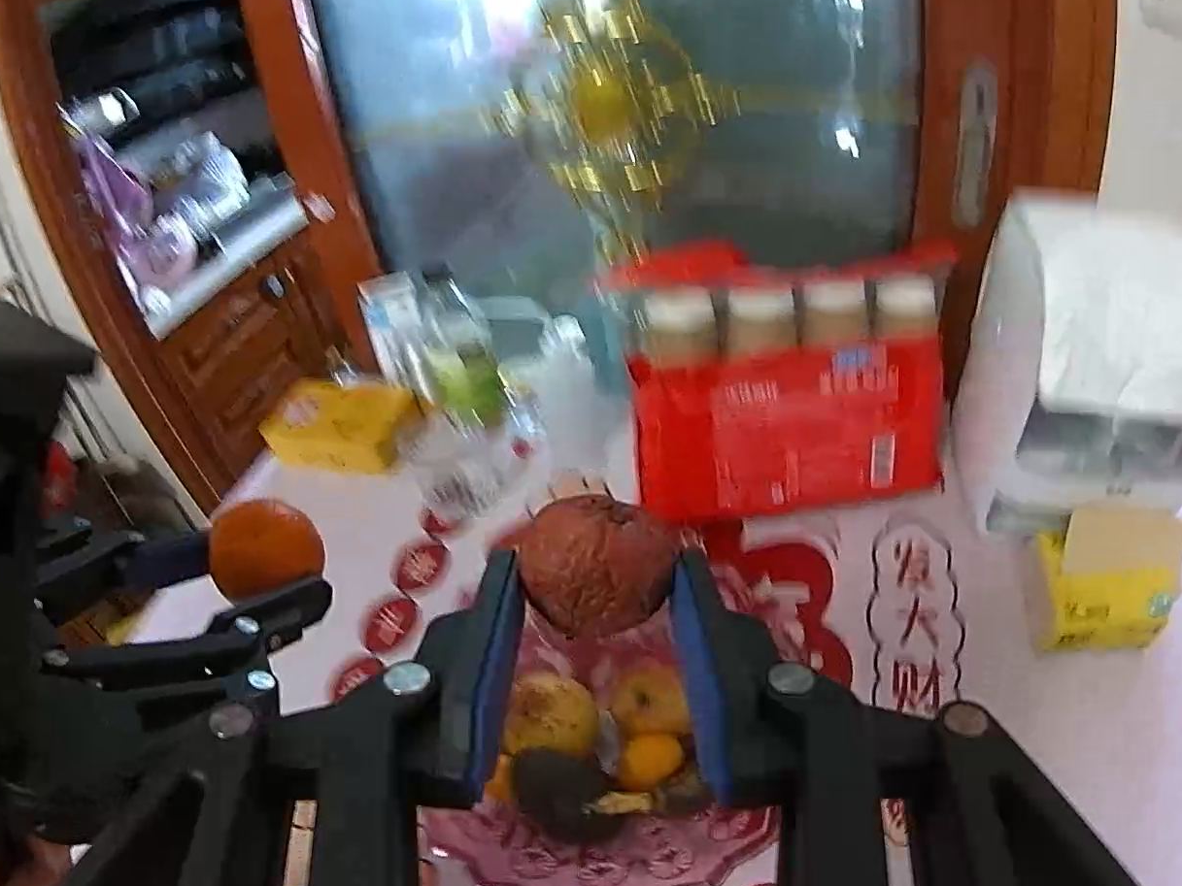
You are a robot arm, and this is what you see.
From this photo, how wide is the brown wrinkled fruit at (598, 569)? 31 millimeters.
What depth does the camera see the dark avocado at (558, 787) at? 298 millimeters.
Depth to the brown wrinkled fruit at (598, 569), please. 111 millimeters.
